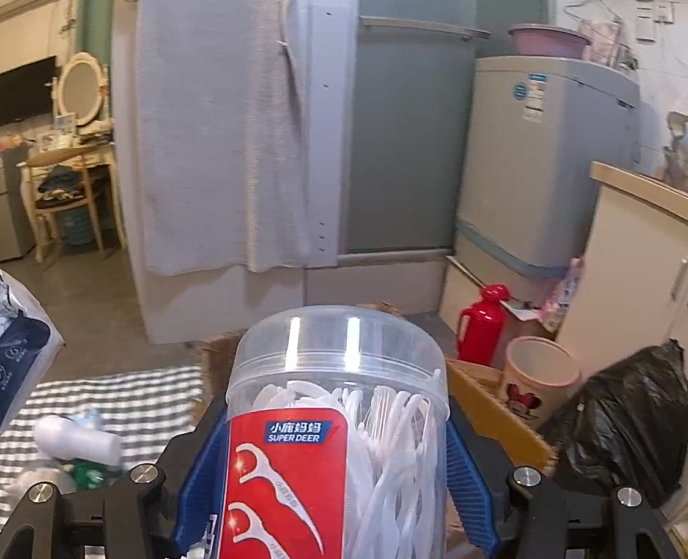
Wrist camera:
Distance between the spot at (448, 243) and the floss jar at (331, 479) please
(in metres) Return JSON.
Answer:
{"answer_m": 1.499}
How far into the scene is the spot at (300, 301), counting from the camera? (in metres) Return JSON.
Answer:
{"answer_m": 1.384}
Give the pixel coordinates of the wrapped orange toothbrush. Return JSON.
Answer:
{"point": null}
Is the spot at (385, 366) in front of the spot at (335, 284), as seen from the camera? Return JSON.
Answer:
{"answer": true}
